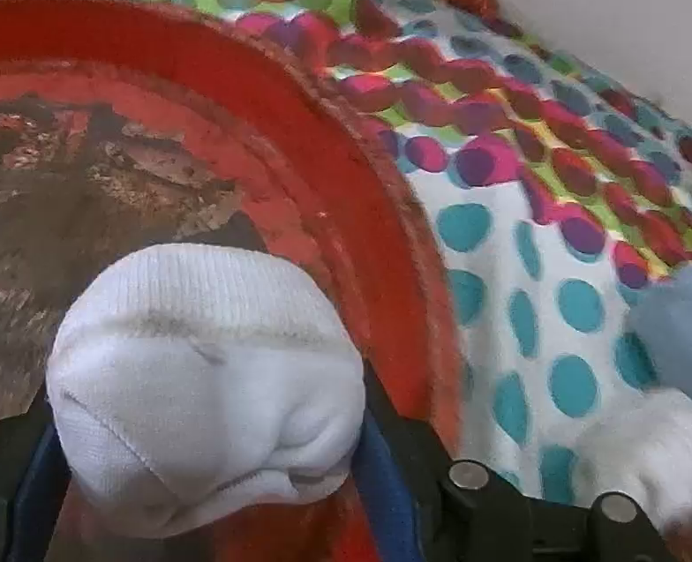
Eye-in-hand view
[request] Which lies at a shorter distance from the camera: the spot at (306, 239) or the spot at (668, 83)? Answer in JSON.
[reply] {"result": "spot at (306, 239)"}
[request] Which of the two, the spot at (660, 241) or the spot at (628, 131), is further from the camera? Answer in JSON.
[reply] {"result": "spot at (628, 131)"}
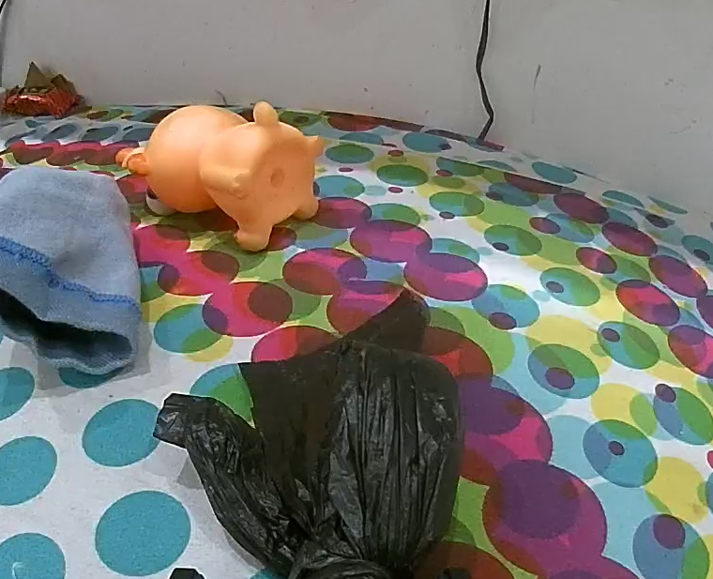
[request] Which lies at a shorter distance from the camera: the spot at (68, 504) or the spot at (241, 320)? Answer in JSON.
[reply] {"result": "spot at (68, 504)"}
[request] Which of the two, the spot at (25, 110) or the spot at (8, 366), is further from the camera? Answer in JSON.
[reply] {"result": "spot at (25, 110)"}
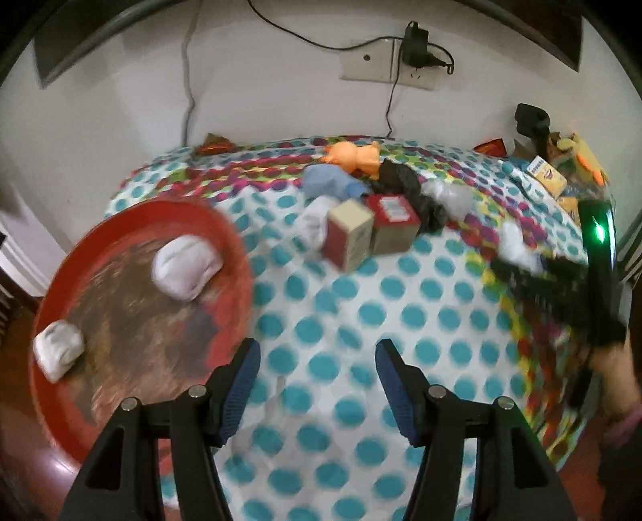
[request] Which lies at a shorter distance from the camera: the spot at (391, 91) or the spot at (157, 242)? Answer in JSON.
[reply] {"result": "spot at (157, 242)"}
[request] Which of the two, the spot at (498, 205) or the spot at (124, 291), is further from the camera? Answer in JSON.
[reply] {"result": "spot at (498, 205)"}
